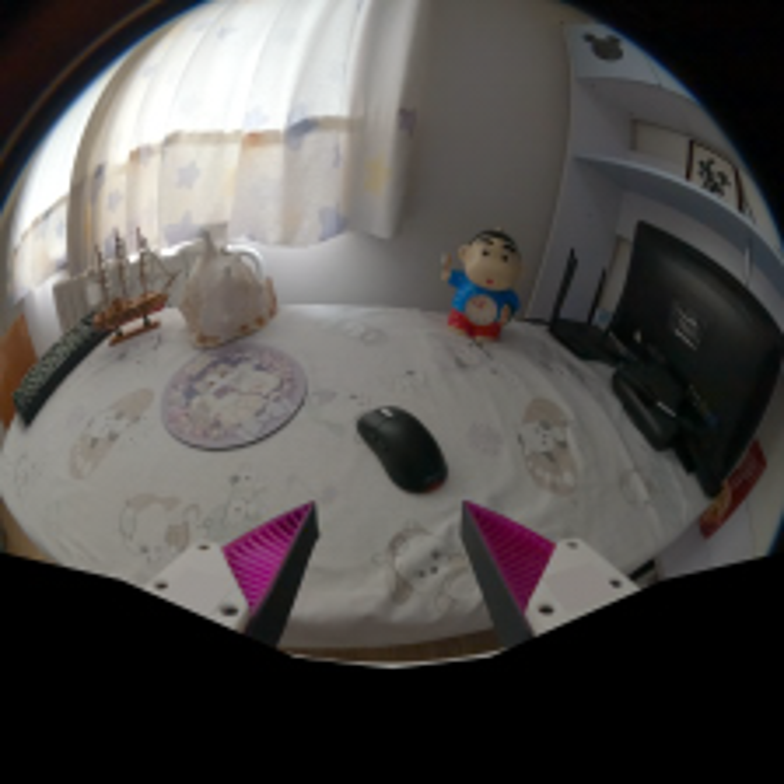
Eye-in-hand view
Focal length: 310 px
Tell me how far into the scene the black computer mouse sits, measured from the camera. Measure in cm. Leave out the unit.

32.4

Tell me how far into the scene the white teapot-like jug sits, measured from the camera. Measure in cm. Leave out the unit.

42.1

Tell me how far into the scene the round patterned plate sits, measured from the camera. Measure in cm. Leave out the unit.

37.7

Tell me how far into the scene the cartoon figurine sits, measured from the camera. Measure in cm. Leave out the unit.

53.5

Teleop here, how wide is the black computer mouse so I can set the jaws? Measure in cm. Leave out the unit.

6.1

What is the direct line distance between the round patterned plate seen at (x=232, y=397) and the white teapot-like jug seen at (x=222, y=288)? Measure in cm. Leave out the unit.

18.9

